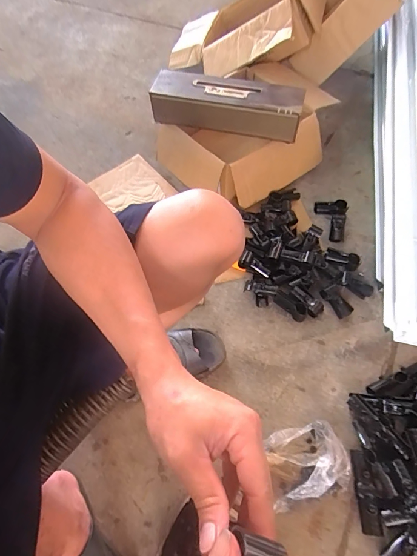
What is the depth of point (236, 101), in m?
0.819
